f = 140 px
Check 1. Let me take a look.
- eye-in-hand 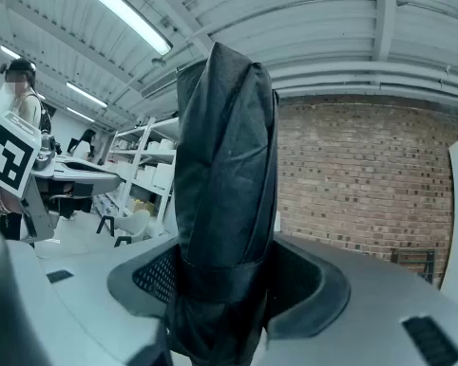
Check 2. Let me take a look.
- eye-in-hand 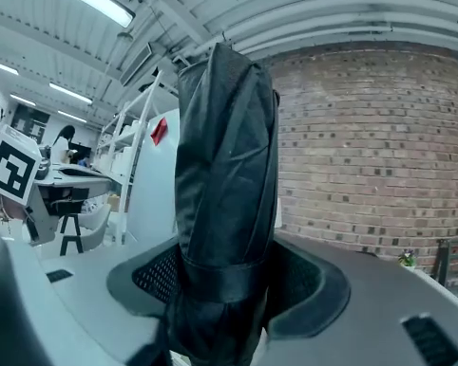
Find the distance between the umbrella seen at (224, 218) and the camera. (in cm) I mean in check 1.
8 cm
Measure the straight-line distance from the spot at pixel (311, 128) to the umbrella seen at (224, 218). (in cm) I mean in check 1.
166 cm
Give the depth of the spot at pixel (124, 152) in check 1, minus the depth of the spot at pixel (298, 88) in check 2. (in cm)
122 cm
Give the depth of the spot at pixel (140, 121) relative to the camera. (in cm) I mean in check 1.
218 cm
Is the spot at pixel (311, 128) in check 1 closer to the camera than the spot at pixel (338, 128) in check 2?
no
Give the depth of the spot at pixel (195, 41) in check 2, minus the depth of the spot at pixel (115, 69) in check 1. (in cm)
-59 cm
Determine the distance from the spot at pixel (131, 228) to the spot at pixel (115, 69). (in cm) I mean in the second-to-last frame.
282 cm
